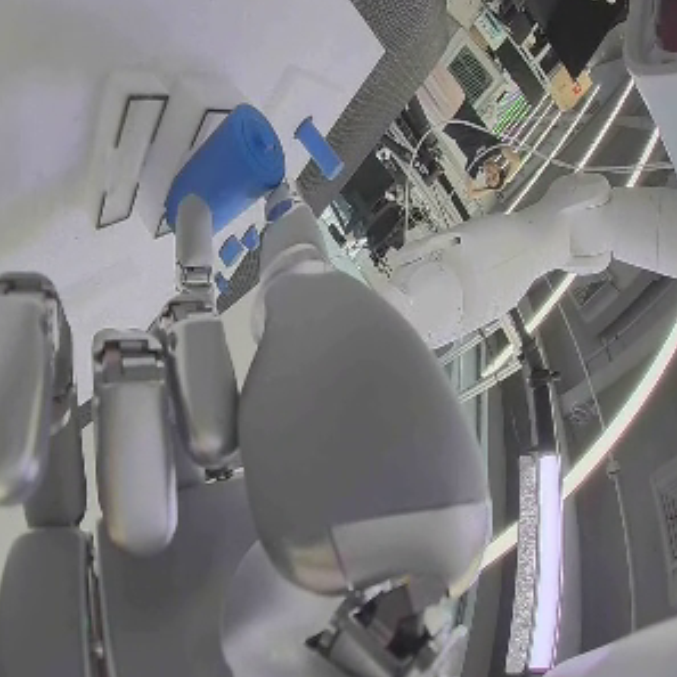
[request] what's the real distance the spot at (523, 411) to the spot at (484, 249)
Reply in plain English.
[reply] Roughly 2607mm.
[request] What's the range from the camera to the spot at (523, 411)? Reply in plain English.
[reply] 2464mm or so.
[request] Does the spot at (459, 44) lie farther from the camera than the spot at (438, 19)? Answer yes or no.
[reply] yes
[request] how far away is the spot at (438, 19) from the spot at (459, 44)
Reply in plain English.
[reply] Best guess: 2784mm.
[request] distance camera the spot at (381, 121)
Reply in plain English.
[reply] I'd estimate 510mm.
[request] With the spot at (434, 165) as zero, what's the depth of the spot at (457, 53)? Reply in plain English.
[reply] It's 1550mm farther away.
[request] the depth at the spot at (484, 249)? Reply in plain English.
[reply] Looks like 365mm.
